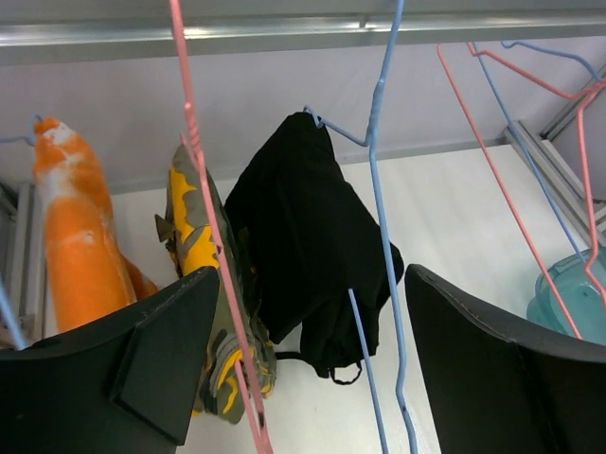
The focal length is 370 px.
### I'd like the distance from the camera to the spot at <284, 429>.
Roughly 510 mm.

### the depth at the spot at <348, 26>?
Close to 188 mm.

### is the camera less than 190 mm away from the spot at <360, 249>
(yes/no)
no

